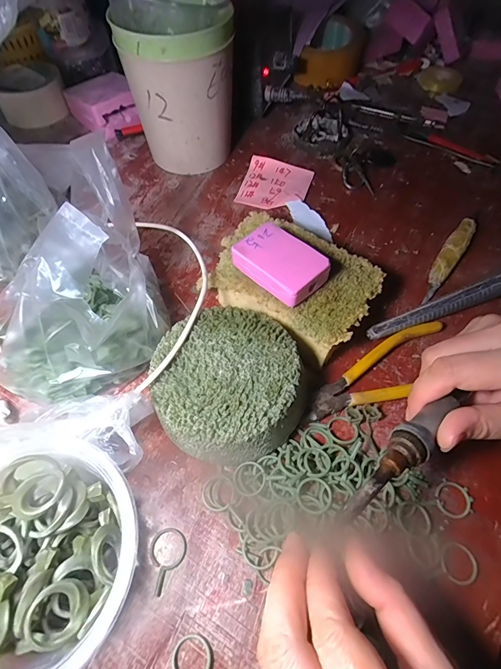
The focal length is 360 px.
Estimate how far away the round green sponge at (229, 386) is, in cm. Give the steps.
Edges: (229, 306), (228, 466)
Real span ≈ 11.4 cm
Apparent span = √((229 - 228)² + (466 - 306)²) = 160 px
Depth = focal length · real span / apparent span = 360 · 11.4 / 160 = 25.6 cm
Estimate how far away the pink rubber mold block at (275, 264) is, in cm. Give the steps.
Edges: (245, 236), (318, 289)
Real span ≈ 7.0 cm
Apparent span = √((318 - 245)² + (289 - 236)²) = 90 px
Depth = focal length · real span / apparent span = 360 · 7.0 / 90 = 28.0 cm
